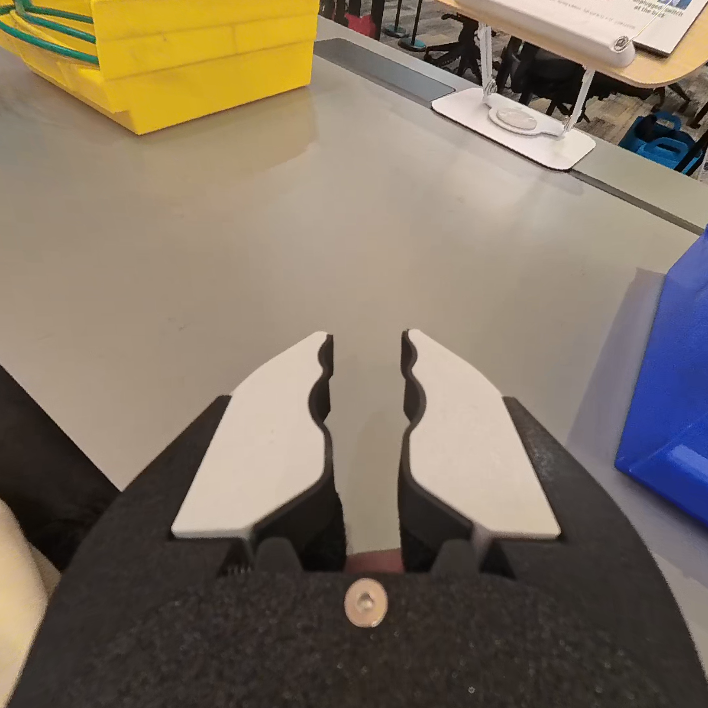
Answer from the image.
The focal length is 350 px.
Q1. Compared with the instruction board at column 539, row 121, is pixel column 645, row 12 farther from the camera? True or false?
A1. false

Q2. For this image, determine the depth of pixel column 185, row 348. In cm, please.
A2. 23.1 cm

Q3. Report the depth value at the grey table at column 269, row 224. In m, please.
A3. 0.317 m

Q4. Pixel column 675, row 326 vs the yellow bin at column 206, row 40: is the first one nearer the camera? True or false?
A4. true

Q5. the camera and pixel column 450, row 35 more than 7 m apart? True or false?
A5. false

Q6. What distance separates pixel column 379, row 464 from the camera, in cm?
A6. 20.0 cm

